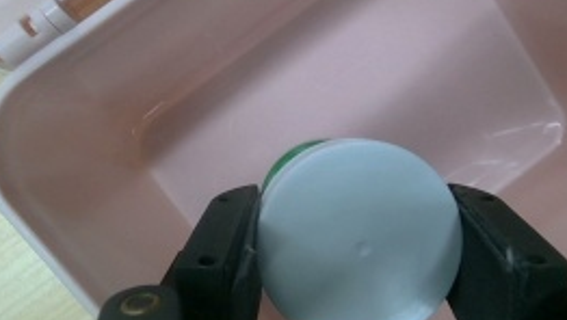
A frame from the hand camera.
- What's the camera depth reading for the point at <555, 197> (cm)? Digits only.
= 22.3
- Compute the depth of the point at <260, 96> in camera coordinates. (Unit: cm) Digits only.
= 25.1
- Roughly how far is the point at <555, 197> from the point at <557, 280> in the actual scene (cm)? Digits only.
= 18.0
